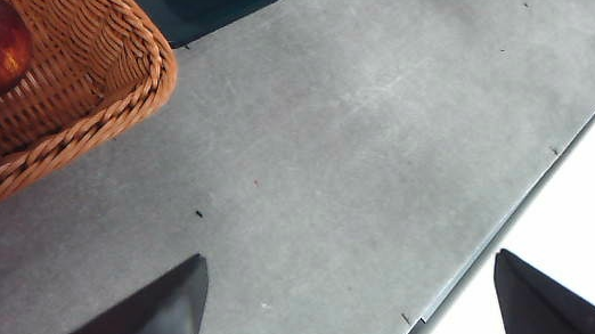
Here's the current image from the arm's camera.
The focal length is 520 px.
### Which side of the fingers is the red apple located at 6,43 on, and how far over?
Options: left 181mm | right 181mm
left 181mm

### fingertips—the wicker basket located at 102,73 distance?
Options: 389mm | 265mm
265mm

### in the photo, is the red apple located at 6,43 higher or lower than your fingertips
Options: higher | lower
higher

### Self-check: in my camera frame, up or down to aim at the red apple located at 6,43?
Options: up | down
up

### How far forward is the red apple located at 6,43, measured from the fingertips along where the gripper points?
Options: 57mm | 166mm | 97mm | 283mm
166mm

